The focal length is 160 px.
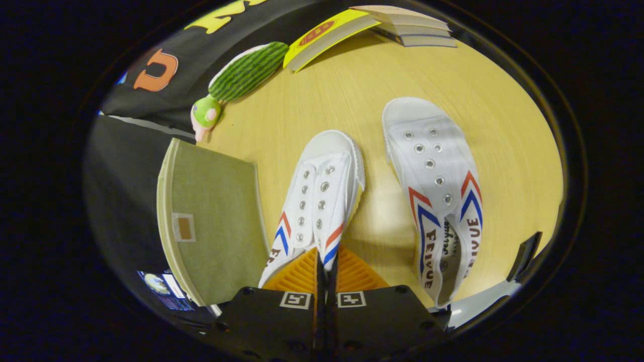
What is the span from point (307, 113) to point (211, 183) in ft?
0.683

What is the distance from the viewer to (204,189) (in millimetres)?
184

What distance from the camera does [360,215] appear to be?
0.620 ft

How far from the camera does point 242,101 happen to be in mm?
421

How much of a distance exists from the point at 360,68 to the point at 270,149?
25.9 cm

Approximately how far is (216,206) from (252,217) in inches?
2.78

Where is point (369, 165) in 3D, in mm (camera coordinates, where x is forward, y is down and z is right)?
(194, -25, 52)

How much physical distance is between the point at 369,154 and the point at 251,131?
28.6 centimetres

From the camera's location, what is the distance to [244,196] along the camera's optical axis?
252 mm

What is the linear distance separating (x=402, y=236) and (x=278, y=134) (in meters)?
0.275

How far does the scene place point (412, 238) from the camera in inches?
6.07

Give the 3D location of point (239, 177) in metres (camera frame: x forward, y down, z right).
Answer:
(0.255, -0.011, -0.152)

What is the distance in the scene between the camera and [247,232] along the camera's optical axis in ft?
0.753

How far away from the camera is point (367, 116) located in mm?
207

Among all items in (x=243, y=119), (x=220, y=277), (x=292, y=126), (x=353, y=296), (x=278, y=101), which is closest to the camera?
(x=353, y=296)

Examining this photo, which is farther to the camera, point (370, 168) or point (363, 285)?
point (370, 168)

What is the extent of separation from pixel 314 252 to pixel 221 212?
0.162 m

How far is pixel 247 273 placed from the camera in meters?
0.189

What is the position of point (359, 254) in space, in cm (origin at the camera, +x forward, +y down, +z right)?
(18.0, 10.1, 4.1)

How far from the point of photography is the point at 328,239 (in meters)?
0.127

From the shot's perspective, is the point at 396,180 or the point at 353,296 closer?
the point at 353,296

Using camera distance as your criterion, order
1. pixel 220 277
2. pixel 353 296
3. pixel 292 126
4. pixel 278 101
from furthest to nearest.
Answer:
1. pixel 278 101
2. pixel 292 126
3. pixel 220 277
4. pixel 353 296

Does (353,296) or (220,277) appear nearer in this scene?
(353,296)
